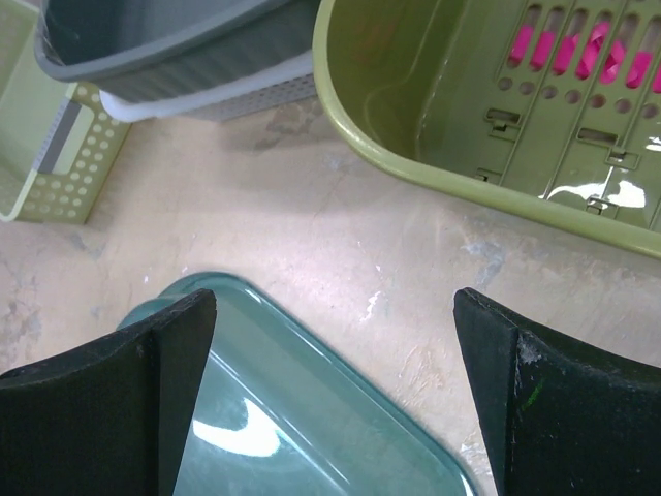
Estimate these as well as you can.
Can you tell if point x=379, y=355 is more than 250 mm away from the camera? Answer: yes
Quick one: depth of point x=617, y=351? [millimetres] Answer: 273
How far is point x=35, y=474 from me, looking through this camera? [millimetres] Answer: 65
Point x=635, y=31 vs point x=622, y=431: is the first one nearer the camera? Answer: no
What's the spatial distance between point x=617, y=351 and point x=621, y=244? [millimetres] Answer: 178
